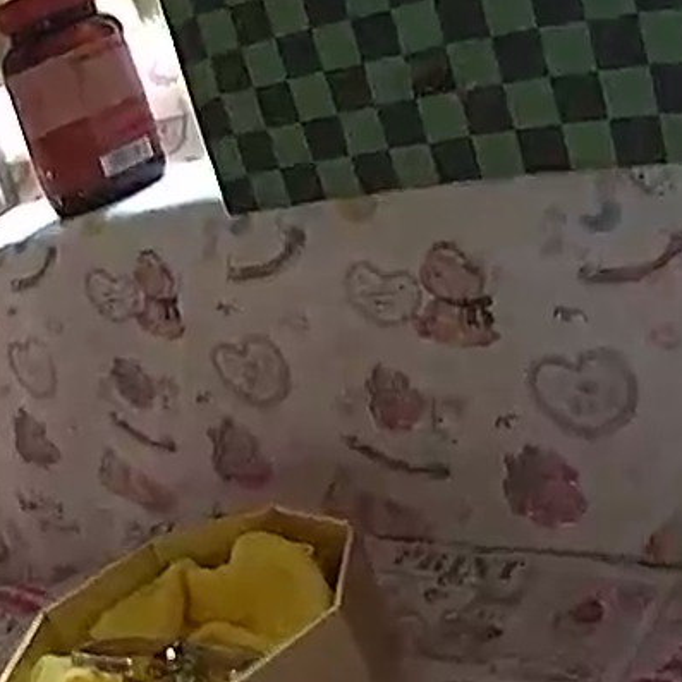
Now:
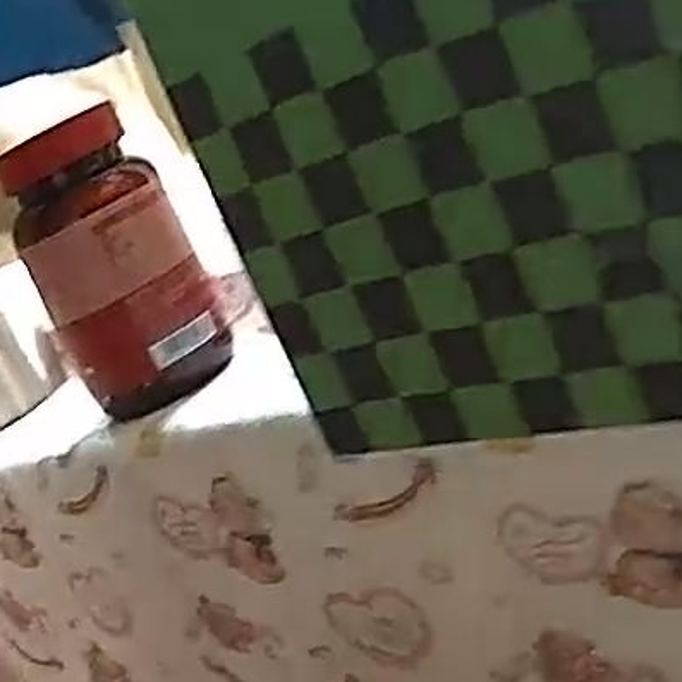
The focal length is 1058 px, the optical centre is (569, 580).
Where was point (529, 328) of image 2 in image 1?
[368, 118]
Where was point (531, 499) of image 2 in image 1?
[369, 257]
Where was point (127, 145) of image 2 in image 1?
[101, 3]
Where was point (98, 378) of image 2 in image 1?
[55, 182]
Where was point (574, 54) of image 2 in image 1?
out of view
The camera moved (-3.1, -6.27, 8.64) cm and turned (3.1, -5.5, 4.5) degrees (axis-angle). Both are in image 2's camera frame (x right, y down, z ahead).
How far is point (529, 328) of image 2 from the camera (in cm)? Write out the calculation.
In image 1: (368, 118)
Lens distortion: too large to triangulate
Depth ≈ 19.4 cm
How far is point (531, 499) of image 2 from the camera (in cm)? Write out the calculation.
In image 1: (369, 257)
Lens distortion: too large to triangulate
Depth ≈ 25.1 cm
